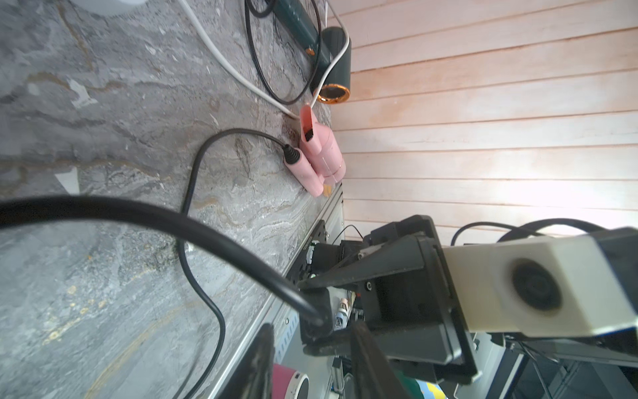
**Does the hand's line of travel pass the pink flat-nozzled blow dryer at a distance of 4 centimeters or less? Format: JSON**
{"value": true}

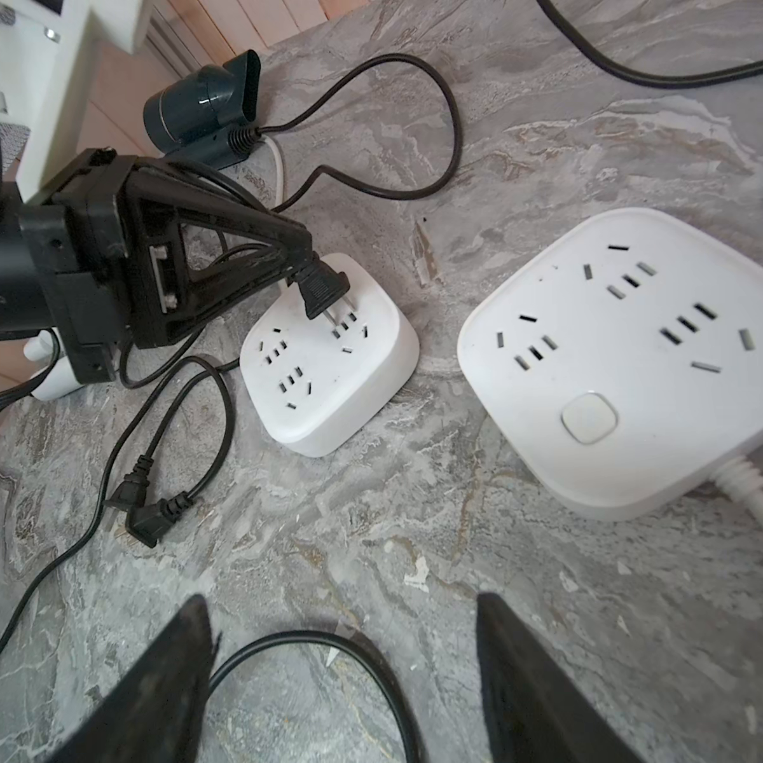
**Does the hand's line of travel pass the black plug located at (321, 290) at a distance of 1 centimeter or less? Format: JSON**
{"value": false}

